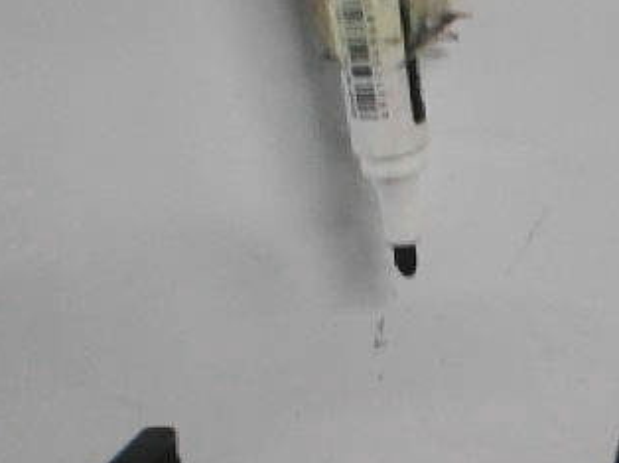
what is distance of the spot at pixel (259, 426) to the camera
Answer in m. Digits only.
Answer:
0.212
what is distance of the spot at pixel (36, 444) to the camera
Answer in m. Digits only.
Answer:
0.207
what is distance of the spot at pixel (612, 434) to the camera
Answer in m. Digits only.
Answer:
0.223
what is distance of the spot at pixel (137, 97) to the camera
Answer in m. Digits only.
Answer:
0.191
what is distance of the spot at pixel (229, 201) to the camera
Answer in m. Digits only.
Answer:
0.198
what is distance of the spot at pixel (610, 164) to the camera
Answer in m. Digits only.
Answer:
0.204
